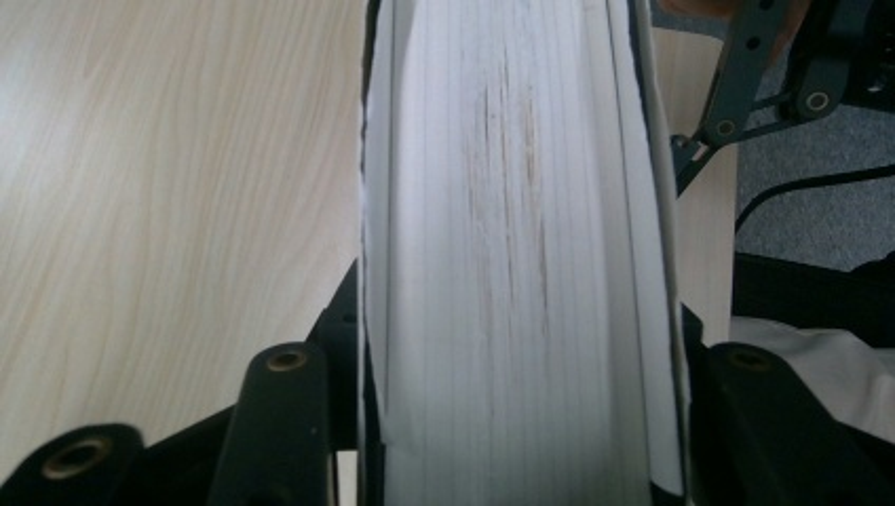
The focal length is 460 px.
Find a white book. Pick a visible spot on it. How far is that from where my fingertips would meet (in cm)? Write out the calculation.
Where the fingertips would meet: at (486, 283), depth ≈ 11.4 cm
White book: at (520, 315), depth ≈ 6.7 cm
Ahead = object depth - fingertip depth = 6.7 - 11.4 = -4.7 cm
Right of the fingertips ≈ 0.1 cm
Down from the fingertips ≈ 0.2 cm
Distance = √(ahead² + right² + down²) = √((-4.7)² + 0.1² + 0.2²) = 4.7 cm
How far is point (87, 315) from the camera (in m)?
0.27
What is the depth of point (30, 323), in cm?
26.7
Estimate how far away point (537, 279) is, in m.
0.07
